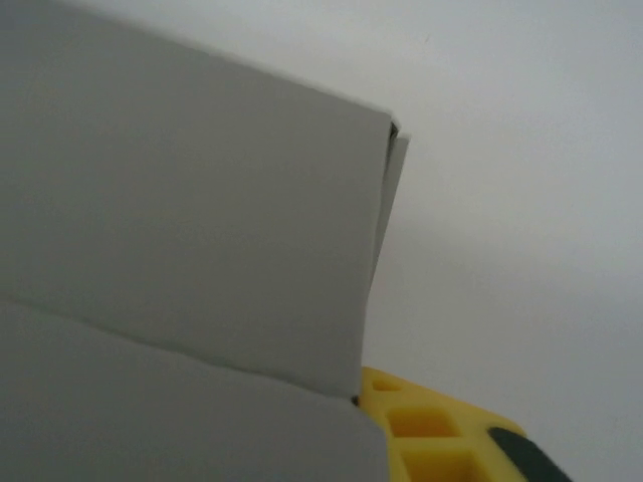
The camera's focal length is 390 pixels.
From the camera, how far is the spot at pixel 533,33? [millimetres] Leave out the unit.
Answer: 222
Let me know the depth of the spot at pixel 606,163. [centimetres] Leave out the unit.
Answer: 19.9
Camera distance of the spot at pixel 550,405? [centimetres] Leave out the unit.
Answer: 15.2
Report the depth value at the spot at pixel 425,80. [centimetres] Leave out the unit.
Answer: 19.5
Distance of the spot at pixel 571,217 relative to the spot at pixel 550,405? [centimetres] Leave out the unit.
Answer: 8.7
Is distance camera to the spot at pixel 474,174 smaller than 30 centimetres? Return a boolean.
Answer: True
